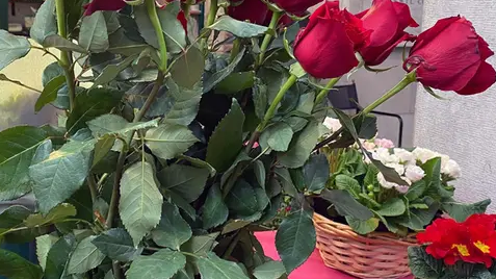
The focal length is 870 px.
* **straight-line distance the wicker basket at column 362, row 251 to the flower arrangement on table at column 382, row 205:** 0.10 metres.
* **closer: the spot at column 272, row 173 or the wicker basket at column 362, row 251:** The spot at column 272, row 173.
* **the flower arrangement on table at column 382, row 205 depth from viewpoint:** 1.69 metres.
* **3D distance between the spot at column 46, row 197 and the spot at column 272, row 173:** 0.33 metres.
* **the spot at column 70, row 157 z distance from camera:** 1.19 metres.
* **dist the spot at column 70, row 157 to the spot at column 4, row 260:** 0.22 metres.
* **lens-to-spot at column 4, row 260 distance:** 1.29 metres.
